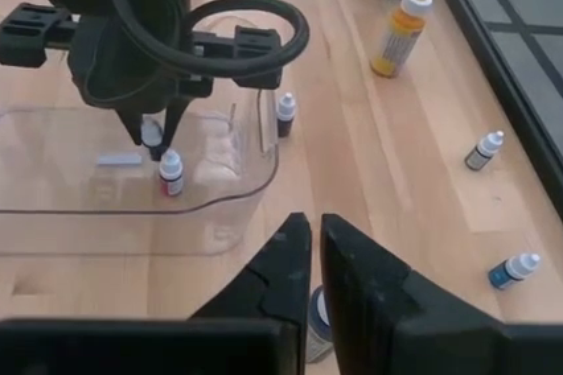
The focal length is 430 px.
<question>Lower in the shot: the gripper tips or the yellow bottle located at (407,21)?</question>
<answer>the gripper tips</answer>
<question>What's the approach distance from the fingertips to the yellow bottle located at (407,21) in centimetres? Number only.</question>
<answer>35.8</answer>
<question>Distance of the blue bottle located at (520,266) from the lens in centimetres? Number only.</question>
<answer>32.3</answer>
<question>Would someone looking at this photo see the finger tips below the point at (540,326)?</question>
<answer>no</answer>
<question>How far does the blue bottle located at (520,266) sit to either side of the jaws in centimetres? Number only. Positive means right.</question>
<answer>18.0</answer>
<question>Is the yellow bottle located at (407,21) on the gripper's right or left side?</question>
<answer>right</answer>
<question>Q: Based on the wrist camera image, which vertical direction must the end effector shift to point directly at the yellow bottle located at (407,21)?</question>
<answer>up</answer>
